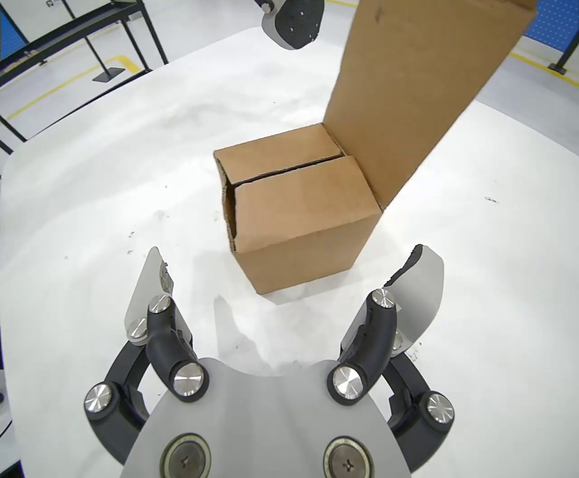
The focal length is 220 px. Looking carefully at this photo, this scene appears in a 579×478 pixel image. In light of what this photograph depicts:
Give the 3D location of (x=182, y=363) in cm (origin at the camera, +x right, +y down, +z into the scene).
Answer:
(-2.8, 4.0, 6.5)

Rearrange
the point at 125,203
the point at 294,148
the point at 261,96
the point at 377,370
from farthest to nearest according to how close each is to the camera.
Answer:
the point at 261,96
the point at 125,203
the point at 294,148
the point at 377,370

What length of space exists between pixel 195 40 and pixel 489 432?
9.807ft

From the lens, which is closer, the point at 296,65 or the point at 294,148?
the point at 294,148

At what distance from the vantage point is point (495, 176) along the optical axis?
201 millimetres

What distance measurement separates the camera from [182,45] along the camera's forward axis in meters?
2.075

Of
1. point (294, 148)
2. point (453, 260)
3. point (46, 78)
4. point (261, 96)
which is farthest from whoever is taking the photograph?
point (46, 78)

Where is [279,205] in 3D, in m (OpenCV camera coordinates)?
(0.001, -0.014, 0.116)

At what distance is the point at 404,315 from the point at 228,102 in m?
0.356

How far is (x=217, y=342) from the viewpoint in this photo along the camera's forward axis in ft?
0.529

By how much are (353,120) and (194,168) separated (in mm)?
202

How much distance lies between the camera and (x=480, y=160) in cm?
21.3

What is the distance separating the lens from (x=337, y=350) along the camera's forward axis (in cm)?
14.8

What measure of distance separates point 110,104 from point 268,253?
45.8cm

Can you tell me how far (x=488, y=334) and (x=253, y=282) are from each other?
0.170 m

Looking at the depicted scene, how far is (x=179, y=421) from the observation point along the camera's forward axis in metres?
0.051

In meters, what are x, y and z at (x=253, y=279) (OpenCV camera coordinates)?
(-0.015, 0.031, 0.142)

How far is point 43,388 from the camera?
0.158 m

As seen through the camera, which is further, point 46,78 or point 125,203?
point 46,78

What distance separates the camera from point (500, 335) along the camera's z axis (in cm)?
13.7

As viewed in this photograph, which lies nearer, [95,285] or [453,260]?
[453,260]

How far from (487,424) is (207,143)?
0.362 m

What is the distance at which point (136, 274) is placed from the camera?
0.200 meters
